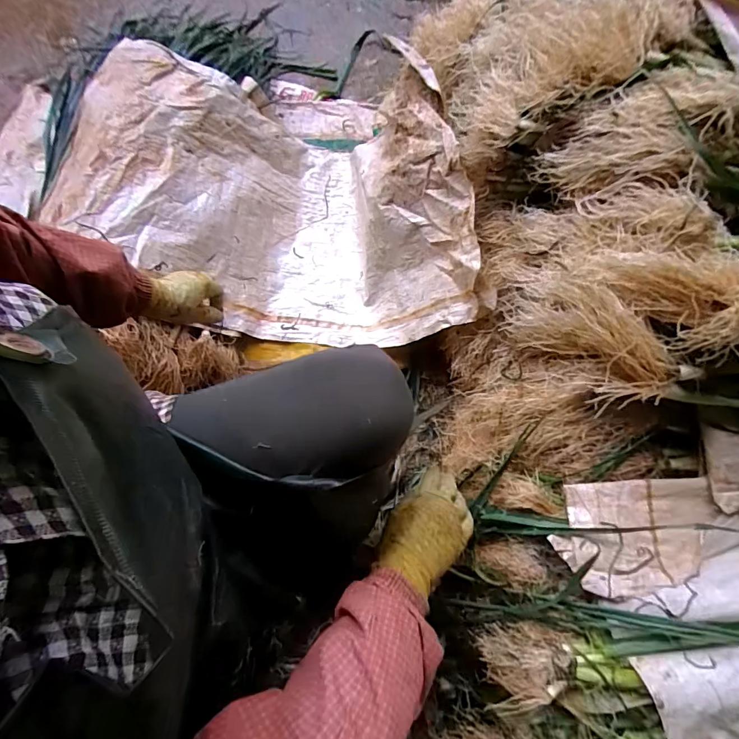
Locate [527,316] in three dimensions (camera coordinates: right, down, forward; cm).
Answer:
(20.5, -6.9, 53.0)

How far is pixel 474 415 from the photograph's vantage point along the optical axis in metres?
0.616

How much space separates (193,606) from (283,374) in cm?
18.0

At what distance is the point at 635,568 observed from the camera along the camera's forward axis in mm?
472

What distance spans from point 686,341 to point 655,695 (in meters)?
0.361

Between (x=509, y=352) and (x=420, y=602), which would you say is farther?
(x=509, y=352)

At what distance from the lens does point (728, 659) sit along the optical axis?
432 mm

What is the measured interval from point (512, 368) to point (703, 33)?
452mm

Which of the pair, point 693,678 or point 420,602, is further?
point 693,678

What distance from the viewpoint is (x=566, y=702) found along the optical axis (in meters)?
0.454

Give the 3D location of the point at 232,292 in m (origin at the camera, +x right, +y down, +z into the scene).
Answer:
(-0.252, -0.141, 0.754)

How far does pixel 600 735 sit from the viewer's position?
1.425 ft

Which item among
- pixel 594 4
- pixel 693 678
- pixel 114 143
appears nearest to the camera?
pixel 693 678

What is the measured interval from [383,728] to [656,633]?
1.132 feet

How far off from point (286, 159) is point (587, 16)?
1.820ft

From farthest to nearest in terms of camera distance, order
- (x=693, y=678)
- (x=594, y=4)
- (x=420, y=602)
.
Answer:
1. (x=594, y=4)
2. (x=693, y=678)
3. (x=420, y=602)

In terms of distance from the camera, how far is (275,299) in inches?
30.95

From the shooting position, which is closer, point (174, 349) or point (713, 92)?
point (713, 92)

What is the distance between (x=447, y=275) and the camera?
2.064 ft

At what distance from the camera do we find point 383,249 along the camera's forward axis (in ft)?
2.346

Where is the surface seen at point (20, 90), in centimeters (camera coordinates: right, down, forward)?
(-77.1, -61.6, 90.5)

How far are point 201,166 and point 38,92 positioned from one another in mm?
505

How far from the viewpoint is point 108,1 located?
0.988 meters
